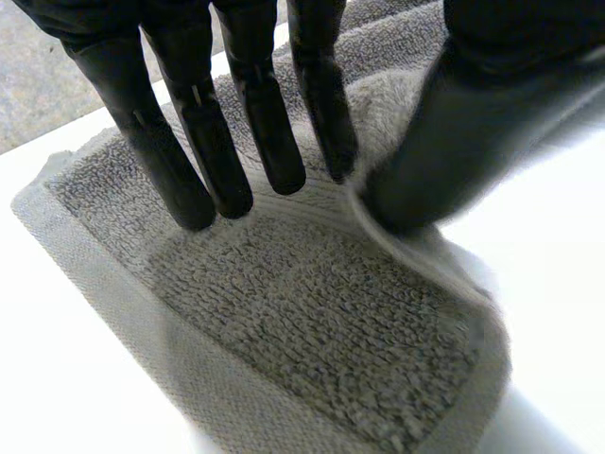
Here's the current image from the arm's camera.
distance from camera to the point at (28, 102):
56 cm.
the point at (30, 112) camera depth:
56 cm.
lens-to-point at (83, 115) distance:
60 cm.
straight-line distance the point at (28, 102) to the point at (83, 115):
7 cm.
